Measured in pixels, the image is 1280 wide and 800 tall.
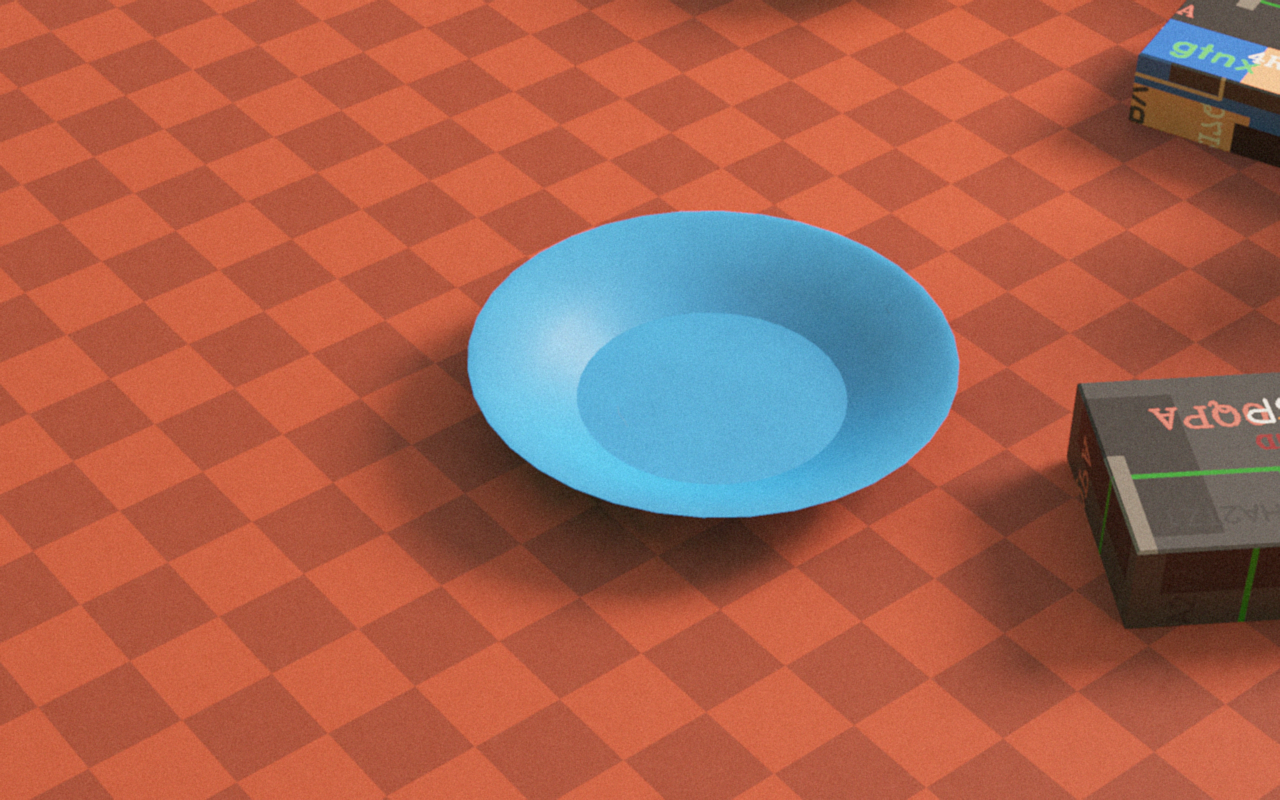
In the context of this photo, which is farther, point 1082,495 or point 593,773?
point 1082,495

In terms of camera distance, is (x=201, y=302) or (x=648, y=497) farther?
(x=201, y=302)

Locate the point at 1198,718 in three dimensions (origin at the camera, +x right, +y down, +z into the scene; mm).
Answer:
(148, 85, 671)

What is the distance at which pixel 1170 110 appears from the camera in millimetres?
881

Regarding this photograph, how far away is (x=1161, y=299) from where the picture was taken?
2.667 feet

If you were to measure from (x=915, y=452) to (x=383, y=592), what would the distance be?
6.16 inches

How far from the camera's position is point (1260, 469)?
704 millimetres

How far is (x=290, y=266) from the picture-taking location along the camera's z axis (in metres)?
0.82

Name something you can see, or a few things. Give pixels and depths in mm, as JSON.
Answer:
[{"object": "plate", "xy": [713, 364], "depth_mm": 780}]

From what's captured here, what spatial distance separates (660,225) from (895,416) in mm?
112

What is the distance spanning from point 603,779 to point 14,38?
0.43m

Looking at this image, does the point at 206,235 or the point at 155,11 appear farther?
the point at 155,11

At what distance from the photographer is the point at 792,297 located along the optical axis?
798 mm

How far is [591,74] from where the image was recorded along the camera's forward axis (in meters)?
0.92

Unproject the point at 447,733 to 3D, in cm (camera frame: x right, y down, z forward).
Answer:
(-5.1, 8.8, 66.6)

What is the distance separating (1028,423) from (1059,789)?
0.15m

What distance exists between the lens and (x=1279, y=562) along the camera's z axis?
2.246 feet

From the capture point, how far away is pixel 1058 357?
31.09 inches
